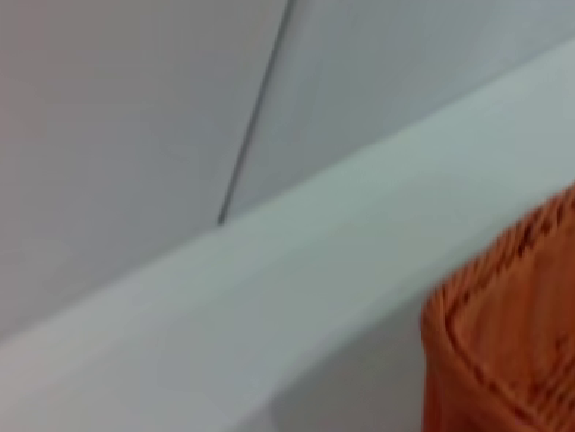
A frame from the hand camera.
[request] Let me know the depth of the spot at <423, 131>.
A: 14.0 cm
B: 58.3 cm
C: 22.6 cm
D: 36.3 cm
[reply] B
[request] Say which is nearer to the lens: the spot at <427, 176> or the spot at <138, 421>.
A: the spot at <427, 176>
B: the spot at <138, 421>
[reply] B
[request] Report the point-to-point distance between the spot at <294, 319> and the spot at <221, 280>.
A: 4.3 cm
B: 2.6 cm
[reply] A
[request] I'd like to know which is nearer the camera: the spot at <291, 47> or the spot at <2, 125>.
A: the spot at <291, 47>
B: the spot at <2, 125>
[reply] B
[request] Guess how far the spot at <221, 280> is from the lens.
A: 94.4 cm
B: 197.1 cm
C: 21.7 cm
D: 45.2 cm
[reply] D
